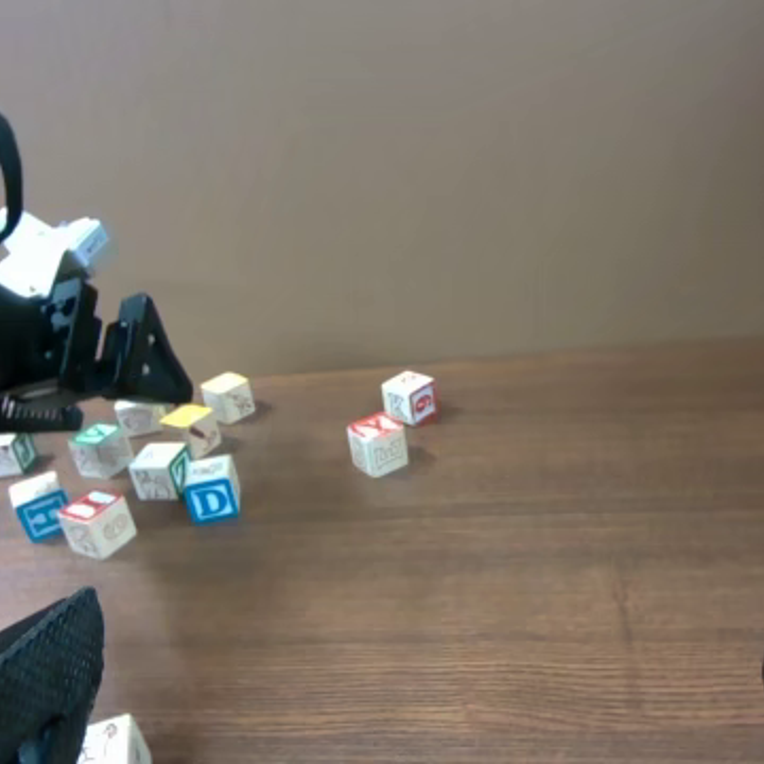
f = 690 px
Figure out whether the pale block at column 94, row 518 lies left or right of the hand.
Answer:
Left
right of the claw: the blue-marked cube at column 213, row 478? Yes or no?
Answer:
No
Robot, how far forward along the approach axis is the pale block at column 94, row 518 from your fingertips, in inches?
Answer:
10.5 in
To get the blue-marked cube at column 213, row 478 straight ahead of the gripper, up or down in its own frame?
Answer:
Down
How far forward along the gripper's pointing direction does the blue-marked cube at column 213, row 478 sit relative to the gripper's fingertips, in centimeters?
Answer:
29.8 cm
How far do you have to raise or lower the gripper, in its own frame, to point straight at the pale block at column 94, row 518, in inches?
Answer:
7.0 in down
